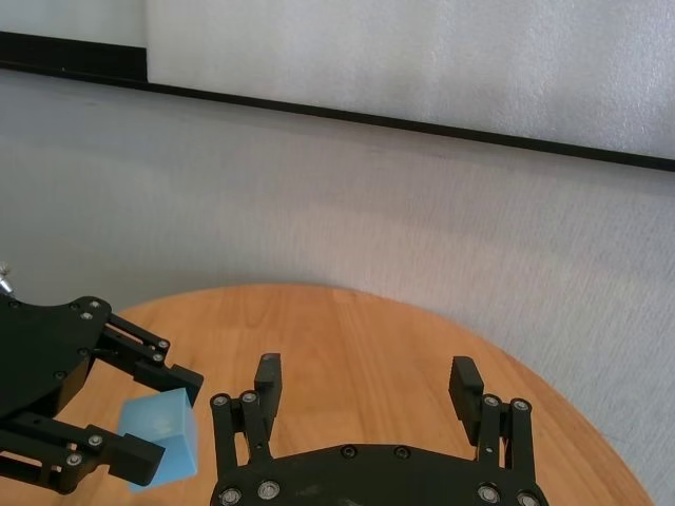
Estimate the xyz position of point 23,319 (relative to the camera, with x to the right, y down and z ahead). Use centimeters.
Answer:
(-14.6, 3.0, 19.2)

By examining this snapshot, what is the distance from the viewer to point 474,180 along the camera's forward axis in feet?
1.63

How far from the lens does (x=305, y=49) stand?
1.597ft

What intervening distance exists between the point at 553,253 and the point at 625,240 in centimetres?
7.4

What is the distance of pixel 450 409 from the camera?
1.346ft

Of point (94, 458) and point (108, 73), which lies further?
point (108, 73)

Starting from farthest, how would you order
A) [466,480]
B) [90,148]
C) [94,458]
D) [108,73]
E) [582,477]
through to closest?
[90,148]
[108,73]
[582,477]
[94,458]
[466,480]

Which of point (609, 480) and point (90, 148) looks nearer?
point (609, 480)

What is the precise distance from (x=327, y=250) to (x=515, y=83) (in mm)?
318

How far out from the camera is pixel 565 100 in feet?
1.36

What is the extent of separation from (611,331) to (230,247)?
1.784ft

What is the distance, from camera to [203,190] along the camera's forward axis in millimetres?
649

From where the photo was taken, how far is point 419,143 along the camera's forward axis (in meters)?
0.51

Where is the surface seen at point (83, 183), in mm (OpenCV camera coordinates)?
(-451, -127, 735)

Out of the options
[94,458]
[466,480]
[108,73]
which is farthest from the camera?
[108,73]

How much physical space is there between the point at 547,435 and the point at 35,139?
89.7 cm

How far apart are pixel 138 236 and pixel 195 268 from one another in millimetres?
124

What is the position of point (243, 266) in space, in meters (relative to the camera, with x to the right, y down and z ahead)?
(-0.153, 0.017, 0.675)

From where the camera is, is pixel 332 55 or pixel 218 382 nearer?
pixel 218 382

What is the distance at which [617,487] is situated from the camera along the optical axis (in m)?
0.35

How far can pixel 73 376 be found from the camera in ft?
0.60

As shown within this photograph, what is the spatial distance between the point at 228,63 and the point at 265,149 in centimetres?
11.7

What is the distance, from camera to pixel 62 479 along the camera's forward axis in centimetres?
15.7
